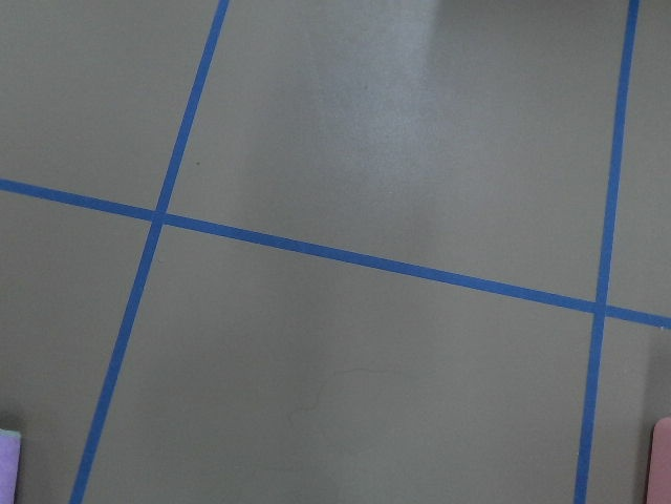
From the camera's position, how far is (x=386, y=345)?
0.415 m

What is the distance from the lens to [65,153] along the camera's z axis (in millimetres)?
439

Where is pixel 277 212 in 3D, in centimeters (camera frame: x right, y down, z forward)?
(-5.3, -3.4, 43.4)

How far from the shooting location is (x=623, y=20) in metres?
0.476

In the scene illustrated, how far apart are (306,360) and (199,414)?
98 millimetres

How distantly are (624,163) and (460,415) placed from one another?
0.277m

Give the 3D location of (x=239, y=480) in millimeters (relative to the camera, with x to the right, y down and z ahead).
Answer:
(-79, 186, 393)

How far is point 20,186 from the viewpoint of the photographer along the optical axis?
0.433 metres

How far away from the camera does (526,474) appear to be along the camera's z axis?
1.307ft

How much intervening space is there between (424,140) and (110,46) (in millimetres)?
309

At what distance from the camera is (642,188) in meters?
0.446

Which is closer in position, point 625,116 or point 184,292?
point 184,292

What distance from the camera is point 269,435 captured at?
0.399 meters

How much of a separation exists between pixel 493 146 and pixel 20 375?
18.04 inches

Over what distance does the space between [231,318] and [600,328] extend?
32.0 centimetres

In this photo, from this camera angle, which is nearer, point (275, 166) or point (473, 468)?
point (473, 468)

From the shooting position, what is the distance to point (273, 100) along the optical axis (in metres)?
0.453

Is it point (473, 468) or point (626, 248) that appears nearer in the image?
point (473, 468)

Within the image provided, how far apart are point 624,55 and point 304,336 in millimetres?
408

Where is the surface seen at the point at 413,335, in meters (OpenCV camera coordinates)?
(0.066, 0.073, 0.417)

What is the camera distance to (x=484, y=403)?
408 mm
